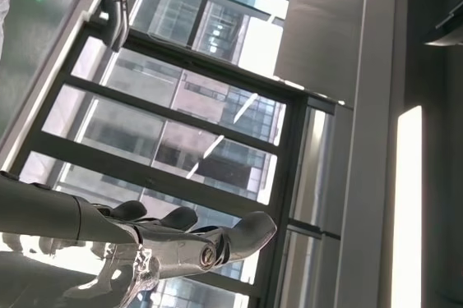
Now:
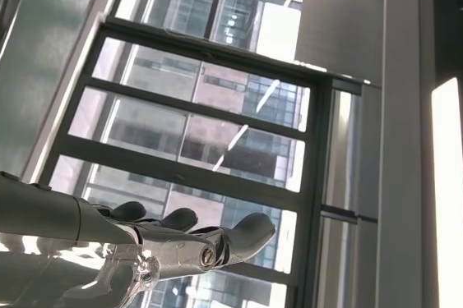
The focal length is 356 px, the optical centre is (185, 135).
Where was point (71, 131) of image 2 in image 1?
[44, 128]
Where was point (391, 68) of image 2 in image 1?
[363, 91]
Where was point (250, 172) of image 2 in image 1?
[223, 181]
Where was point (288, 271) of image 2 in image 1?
[252, 282]
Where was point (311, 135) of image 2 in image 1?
[284, 150]
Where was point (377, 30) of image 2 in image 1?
[353, 54]
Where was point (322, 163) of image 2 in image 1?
[293, 178]
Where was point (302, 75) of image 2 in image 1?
[280, 91]
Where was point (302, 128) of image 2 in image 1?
[276, 142]
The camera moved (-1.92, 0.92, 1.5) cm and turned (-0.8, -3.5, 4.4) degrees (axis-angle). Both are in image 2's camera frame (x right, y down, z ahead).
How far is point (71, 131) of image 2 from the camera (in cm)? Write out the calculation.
In image 1: (44, 128)
Lens distortion: small
With the camera's turn undone = (44, 128) rotated by (0.8, 3.5, -4.4) degrees = (68, 133)
Disparity in x = 68 - 71 = -3 px, too small to triangulate
Depth ≈ 272.7 cm
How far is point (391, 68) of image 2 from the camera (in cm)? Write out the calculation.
In image 1: (363, 91)
Lens distortion: small
With the camera's turn undone = (363, 91) rotated by (0.8, 3.5, -4.4) degrees = (387, 70)
Disparity in x = 387 - 391 = -4 px, too small to triangulate
Depth ≈ 259.6 cm
